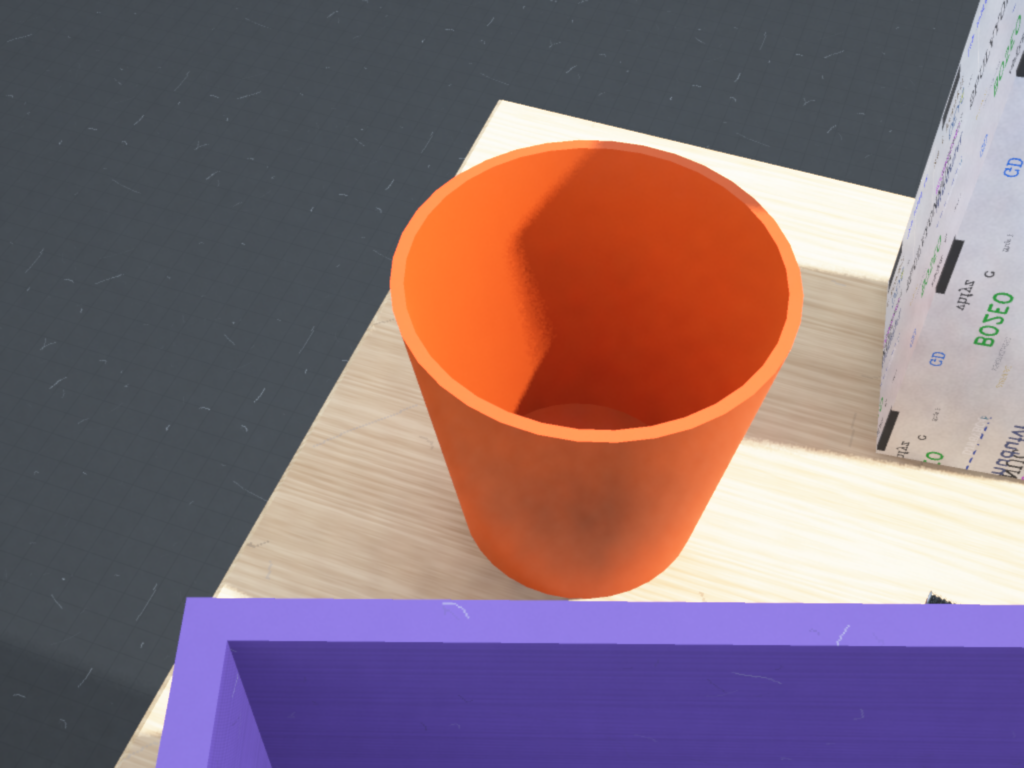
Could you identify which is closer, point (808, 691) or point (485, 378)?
point (808, 691)

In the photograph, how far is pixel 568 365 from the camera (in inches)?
14.27

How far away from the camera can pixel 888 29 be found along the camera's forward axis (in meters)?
1.50

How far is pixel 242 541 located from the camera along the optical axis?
1.07 metres

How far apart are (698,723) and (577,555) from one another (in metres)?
0.05

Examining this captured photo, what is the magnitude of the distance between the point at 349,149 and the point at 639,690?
1164mm

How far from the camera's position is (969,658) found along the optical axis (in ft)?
0.82

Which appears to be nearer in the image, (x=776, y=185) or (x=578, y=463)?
(x=578, y=463)

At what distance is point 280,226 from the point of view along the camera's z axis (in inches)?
51.09

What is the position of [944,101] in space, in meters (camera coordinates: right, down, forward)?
(0.465, -0.304, 1.419)

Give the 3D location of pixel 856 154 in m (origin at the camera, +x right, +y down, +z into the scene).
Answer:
(0.357, -0.238, 1.366)

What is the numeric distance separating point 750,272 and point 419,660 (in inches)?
4.80

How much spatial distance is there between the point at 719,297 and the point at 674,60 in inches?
47.02

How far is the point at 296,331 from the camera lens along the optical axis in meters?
1.21

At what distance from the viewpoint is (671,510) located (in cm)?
30.1

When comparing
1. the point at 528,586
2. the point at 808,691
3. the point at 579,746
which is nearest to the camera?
the point at 808,691

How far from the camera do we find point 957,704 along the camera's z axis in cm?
26.6

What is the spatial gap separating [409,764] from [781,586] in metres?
0.11

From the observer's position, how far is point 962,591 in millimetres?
339

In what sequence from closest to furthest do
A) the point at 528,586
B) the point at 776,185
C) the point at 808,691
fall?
the point at 808,691 → the point at 528,586 → the point at 776,185

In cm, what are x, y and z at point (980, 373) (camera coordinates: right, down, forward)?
(11.8, -0.3, 33.2)

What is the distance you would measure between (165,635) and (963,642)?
2.821 ft
